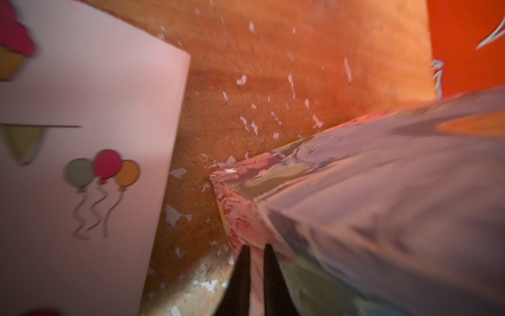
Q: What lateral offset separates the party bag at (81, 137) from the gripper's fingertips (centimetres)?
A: left by 7.3 cm
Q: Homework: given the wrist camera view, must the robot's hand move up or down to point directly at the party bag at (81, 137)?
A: up
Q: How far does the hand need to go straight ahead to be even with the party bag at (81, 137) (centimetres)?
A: 0.7 cm
